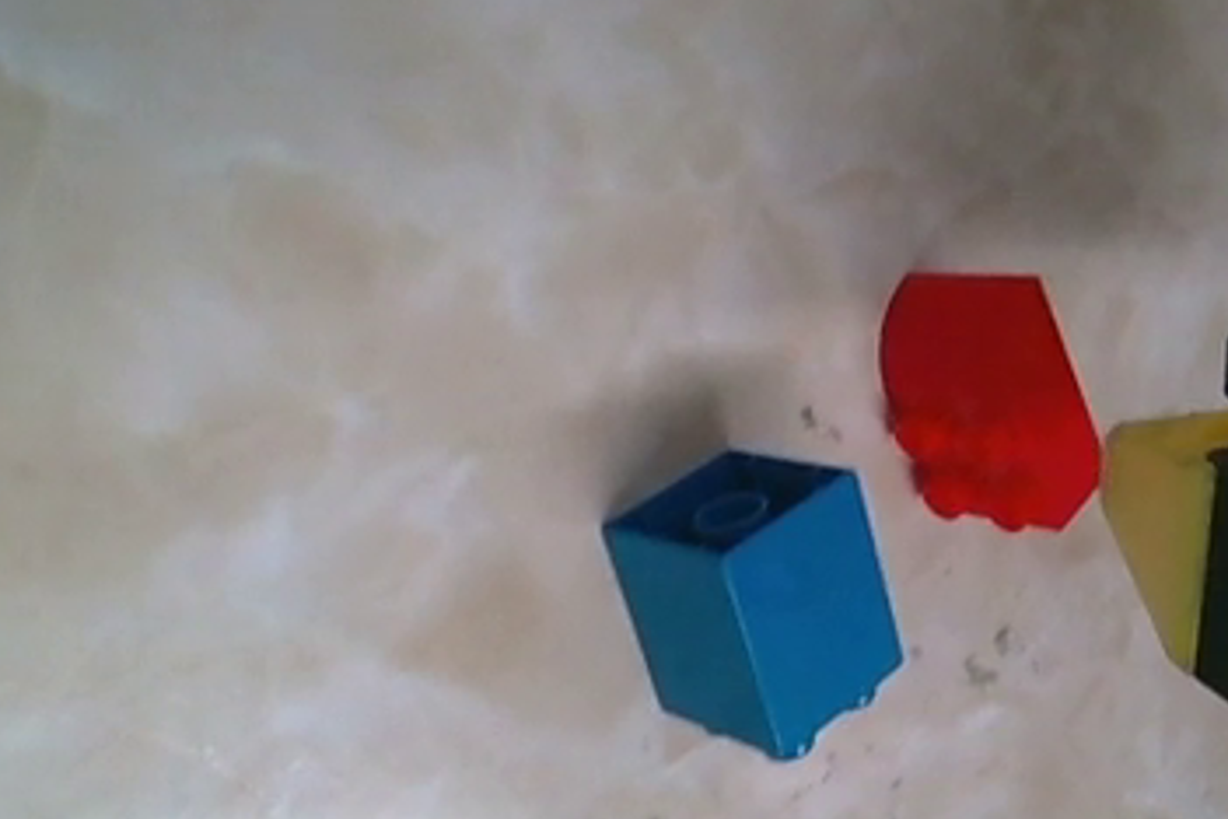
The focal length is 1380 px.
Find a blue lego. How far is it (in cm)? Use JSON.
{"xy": [760, 600], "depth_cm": 21.7}
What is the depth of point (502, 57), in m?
0.210
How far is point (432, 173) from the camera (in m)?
0.205
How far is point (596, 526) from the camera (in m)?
0.233
